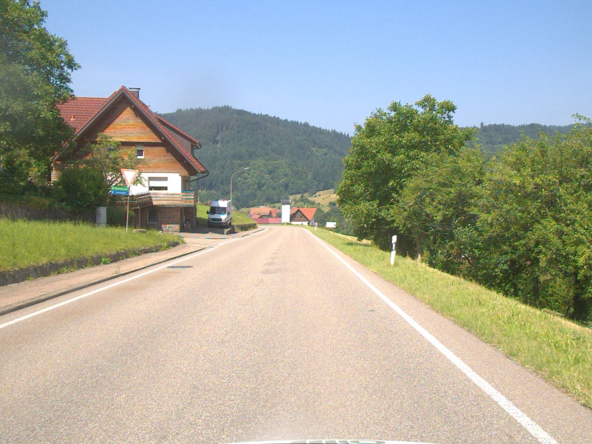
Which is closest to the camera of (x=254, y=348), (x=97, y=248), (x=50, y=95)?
(x=254, y=348)

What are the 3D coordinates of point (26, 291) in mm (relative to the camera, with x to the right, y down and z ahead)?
(-5342, 1307, 11970)

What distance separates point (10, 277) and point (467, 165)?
17.2m

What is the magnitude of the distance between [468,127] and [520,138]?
18.3m

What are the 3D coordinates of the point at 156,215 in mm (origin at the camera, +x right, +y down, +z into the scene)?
(-12227, -520, 52708)

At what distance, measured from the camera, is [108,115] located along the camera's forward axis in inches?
2008

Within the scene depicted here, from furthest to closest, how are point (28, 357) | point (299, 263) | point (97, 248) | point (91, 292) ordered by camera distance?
point (299, 263) → point (97, 248) → point (91, 292) → point (28, 357)

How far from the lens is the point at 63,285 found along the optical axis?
1301 cm

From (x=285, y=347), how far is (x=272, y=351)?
0.69 ft

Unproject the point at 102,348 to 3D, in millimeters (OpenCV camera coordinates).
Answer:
(-2269, 1418, 7067)

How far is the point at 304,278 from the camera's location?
15.6 m

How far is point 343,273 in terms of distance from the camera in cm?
1698

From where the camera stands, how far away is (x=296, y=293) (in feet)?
40.8

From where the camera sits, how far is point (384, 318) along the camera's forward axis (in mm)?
9213

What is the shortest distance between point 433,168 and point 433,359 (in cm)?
2580

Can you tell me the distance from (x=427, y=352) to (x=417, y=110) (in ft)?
94.4

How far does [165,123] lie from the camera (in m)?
55.4

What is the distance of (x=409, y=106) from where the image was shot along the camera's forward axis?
32575mm

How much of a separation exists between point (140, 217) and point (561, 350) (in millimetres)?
44887

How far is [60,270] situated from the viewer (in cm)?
1576

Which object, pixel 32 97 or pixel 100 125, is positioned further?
pixel 100 125

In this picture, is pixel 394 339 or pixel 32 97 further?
pixel 32 97

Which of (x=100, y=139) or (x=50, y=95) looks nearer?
(x=50, y=95)
